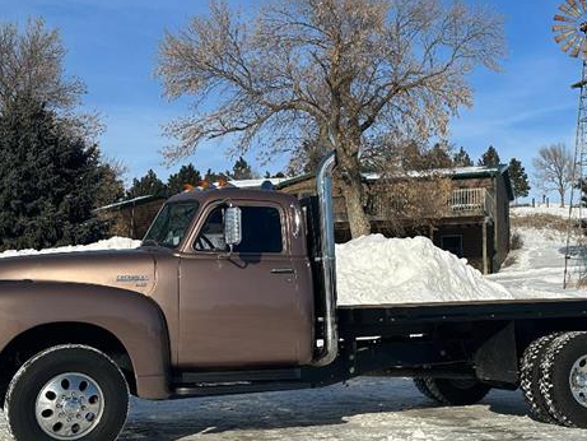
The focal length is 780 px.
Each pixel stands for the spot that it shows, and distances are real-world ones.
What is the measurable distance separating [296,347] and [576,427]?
9.06 feet

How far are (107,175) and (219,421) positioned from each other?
3119 cm

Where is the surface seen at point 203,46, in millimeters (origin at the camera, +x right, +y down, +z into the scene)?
(-3741, -7192, 32614)

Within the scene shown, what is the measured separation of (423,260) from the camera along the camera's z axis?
68.1 ft

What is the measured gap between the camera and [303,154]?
33382mm

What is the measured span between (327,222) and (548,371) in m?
2.51

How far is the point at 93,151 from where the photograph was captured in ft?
107

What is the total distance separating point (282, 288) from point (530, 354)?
258 centimetres

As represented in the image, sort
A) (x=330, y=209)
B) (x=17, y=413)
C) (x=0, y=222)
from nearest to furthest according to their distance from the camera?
(x=17, y=413) → (x=330, y=209) → (x=0, y=222)

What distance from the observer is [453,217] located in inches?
1537

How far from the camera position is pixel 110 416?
19.5 feet

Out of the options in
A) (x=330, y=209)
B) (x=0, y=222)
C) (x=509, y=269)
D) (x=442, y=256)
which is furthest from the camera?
(x=509, y=269)

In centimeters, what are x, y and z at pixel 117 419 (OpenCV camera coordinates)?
(-134, 152, 595)

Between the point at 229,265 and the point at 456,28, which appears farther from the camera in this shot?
the point at 456,28

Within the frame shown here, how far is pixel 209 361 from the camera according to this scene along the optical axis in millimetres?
6419

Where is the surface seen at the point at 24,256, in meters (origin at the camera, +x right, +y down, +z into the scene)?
(-2.21, 0.30, 6.44)

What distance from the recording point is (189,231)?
260 inches

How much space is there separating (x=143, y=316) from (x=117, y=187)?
43.7m

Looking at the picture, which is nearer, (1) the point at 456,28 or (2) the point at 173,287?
(2) the point at 173,287

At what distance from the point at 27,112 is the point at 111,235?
6063 millimetres

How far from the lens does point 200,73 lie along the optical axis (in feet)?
108

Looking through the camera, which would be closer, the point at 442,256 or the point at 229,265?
the point at 229,265

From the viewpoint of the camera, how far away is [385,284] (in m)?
19.8
